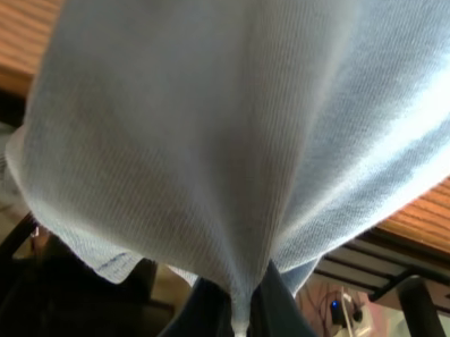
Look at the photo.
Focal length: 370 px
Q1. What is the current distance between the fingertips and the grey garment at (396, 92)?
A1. Close to 11.8 centimeters.

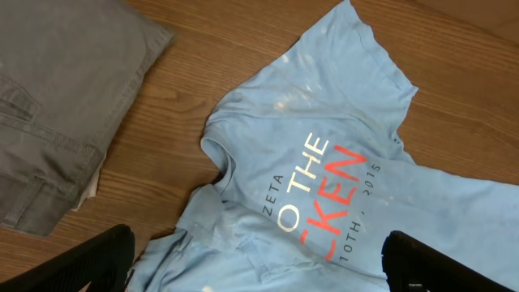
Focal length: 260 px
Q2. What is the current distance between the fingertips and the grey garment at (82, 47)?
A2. Close to 28.7 centimeters.

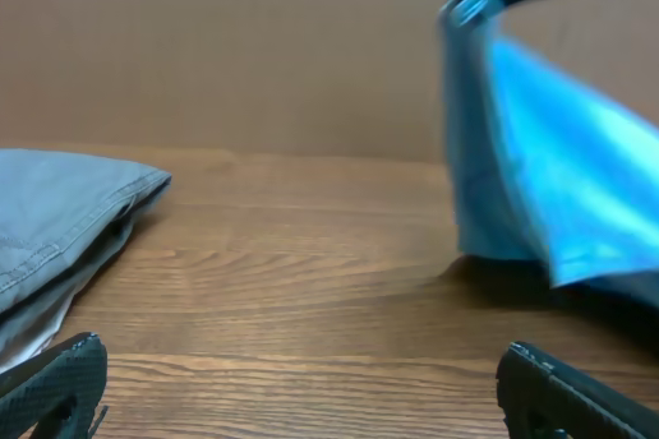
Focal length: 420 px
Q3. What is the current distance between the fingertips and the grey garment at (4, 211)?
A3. Close to 31.1 centimeters.

